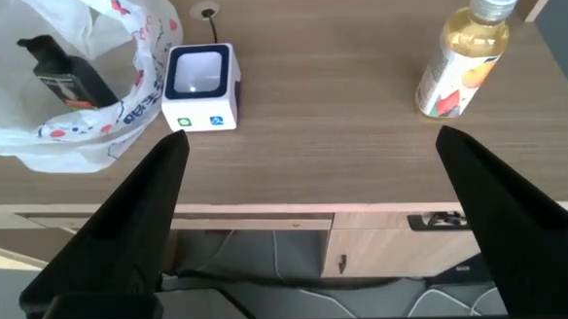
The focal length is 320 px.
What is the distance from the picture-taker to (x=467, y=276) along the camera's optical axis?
3.193 ft

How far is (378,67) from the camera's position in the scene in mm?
517

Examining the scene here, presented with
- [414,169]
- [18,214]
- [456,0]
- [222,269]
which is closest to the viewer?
[414,169]

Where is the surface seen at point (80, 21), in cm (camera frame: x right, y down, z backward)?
(-32.4, -21.9, -50.0)

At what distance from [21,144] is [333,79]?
16.87 inches

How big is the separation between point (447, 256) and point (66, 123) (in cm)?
74.1

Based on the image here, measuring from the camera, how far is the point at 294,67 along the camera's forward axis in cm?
52.5

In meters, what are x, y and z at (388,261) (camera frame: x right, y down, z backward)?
(0.244, 0.235, -0.735)

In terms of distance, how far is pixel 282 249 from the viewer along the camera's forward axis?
3.535 feet

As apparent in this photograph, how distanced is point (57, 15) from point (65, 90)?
16.6 cm

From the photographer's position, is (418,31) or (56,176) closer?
(56,176)

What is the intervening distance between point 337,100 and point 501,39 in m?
0.22

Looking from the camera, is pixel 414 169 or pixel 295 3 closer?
pixel 414 169

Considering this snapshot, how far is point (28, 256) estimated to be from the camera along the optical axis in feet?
2.76

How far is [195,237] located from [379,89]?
85.6 centimetres

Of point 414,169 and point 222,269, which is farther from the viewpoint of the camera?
point 222,269

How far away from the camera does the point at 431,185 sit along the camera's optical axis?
1.347ft

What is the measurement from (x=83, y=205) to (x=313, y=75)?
382 millimetres

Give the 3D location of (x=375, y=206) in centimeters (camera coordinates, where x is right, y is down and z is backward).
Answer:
(11.9, 6.0, -40.6)

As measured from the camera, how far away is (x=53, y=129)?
1.140 feet

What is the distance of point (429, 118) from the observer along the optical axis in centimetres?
46.1

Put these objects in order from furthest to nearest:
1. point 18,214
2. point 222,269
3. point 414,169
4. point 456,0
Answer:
point 222,269 → point 456,0 → point 18,214 → point 414,169

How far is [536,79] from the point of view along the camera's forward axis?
19.12 inches
